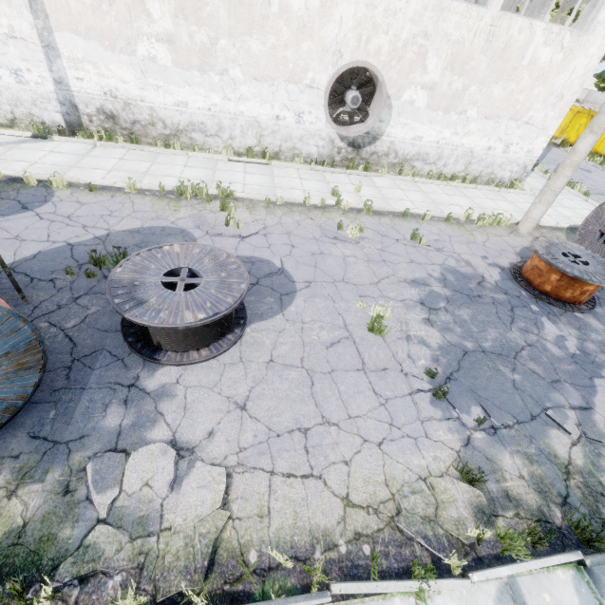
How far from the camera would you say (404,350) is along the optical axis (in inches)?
219

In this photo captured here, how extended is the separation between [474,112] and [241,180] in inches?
375

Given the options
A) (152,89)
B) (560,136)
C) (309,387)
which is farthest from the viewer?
(560,136)

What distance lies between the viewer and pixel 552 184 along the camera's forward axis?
31.0 feet

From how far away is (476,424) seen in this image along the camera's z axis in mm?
4673

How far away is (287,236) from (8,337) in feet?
19.2

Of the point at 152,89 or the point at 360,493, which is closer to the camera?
the point at 360,493

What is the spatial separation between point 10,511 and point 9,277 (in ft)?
9.25

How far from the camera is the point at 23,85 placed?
9697mm

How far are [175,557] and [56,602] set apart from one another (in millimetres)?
992

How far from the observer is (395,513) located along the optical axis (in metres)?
3.65

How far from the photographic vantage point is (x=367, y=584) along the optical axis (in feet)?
9.93

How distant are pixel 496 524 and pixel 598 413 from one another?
3210 mm

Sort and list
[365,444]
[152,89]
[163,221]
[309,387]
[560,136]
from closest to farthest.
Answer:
[365,444] < [309,387] < [163,221] < [152,89] < [560,136]

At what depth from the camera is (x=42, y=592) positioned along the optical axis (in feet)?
8.57

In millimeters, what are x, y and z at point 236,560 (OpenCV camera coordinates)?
(-681, 2643, 3116)

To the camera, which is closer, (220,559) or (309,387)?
(220,559)

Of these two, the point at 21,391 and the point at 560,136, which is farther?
the point at 560,136

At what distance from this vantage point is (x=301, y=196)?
9.98 m

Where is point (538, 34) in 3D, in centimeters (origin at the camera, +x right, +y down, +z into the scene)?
(808, -919, 1042)

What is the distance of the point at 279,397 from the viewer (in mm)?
4534

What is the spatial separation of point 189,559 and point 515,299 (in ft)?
26.7

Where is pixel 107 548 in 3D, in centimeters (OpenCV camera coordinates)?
(-193, 244, 302)
